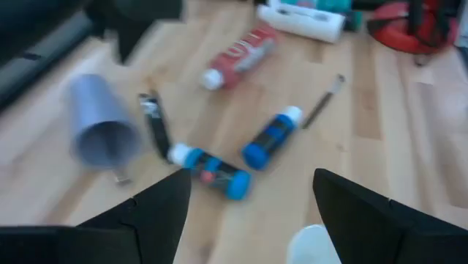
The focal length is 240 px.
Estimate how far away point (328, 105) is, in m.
0.360
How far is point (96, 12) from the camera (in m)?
0.273
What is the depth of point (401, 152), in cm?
30.6
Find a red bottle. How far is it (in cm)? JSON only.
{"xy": [244, 54], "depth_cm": 37.6}
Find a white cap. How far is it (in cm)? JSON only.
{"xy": [212, 79], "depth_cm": 35.7}
